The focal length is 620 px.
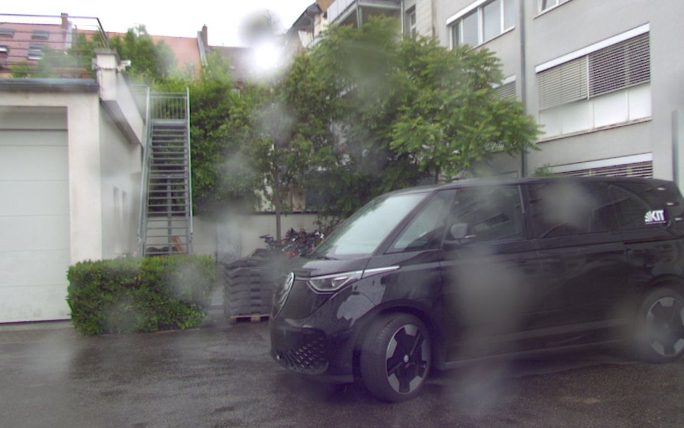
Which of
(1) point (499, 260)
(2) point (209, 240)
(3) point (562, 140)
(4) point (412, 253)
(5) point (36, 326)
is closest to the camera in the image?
(4) point (412, 253)

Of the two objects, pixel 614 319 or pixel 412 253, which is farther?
pixel 614 319

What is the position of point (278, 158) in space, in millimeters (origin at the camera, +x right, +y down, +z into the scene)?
(-1804, -1544, 17500)

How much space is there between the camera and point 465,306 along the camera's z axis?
553cm

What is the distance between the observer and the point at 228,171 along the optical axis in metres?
21.8

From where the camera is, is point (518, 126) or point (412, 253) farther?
point (518, 126)

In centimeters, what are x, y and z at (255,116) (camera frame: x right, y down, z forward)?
(-234, -257, 1662)

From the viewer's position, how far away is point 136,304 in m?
8.67

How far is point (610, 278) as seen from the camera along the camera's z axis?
593 cm

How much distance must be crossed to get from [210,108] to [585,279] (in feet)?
62.8

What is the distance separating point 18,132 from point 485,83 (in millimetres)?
12911

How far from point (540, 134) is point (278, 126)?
7.22m

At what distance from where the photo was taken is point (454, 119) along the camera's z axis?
16.1m

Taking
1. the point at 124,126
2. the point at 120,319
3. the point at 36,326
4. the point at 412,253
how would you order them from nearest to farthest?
the point at 412,253, the point at 120,319, the point at 36,326, the point at 124,126

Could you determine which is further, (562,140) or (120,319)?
(562,140)

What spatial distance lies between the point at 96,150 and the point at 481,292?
7475 mm

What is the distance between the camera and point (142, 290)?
854 cm

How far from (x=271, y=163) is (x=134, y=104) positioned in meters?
4.47

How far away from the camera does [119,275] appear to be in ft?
28.0

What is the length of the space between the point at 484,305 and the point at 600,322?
4.12ft

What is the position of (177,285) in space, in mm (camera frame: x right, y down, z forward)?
(-2345, 996, 8726)

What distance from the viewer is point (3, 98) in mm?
10030

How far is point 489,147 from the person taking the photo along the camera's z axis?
15.8 metres
